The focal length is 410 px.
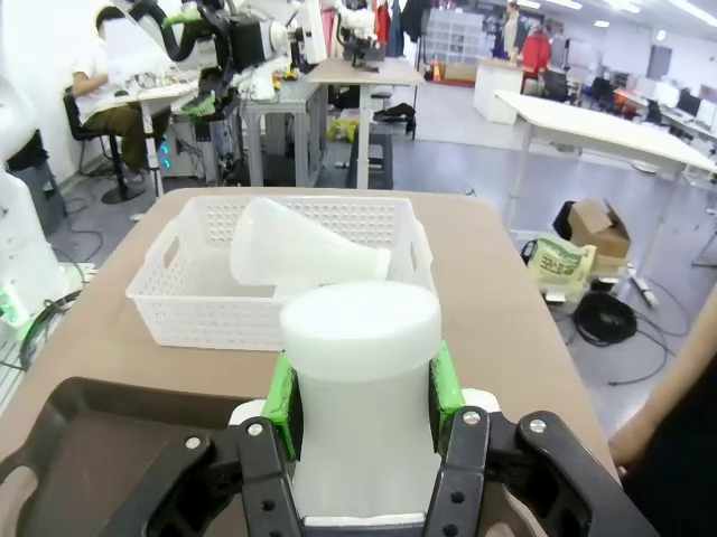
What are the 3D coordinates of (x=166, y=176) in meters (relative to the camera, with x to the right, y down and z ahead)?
(-1.442, -0.763, 2.739)

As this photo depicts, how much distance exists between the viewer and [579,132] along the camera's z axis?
51.71 inches

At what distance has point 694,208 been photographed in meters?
3.063

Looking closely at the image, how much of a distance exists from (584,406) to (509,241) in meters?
0.298

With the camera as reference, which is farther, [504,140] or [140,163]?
[504,140]

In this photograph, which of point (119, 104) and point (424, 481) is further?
point (119, 104)

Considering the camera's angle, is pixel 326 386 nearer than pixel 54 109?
Yes

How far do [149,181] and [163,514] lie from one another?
10.288 feet

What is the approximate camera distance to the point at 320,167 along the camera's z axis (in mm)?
2806

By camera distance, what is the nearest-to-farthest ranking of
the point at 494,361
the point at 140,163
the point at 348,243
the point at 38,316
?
the point at 494,361
the point at 348,243
the point at 38,316
the point at 140,163

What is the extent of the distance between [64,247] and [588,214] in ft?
9.685

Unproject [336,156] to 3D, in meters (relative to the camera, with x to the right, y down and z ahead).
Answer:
(-0.185, -0.976, 3.146)

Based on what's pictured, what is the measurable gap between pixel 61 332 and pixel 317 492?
16.53 inches

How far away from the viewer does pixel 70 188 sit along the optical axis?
8.802 ft

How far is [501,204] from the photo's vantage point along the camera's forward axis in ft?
8.927

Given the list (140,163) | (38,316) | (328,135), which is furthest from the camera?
(328,135)

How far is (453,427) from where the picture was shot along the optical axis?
97 mm

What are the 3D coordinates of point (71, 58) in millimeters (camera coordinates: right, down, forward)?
(-2230, -1700, 2229)

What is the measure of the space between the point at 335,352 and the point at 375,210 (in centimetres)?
40.5

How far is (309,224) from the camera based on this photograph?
43.3 cm

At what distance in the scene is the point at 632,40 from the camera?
4222 millimetres

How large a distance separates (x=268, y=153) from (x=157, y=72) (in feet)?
3.016

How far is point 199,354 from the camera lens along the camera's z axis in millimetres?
375
